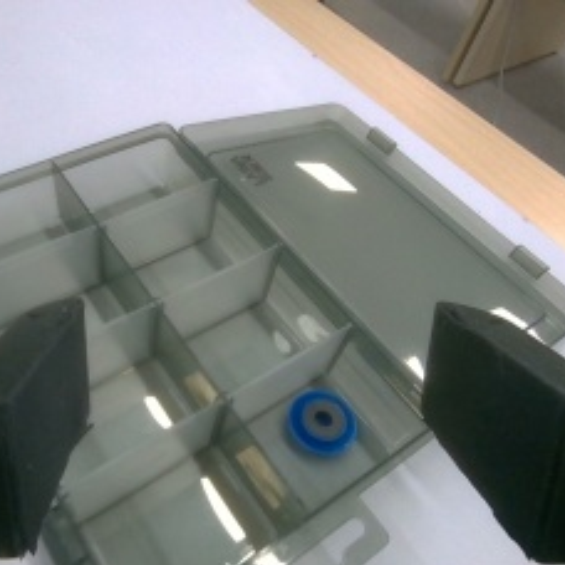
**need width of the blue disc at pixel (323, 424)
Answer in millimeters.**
about 28 mm

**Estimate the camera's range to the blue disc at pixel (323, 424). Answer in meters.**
about 0.229 m

